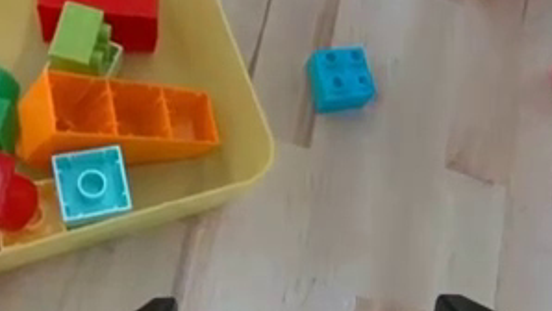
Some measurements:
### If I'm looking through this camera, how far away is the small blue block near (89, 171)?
28.5 cm

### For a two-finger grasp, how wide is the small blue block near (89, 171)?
3.1 cm

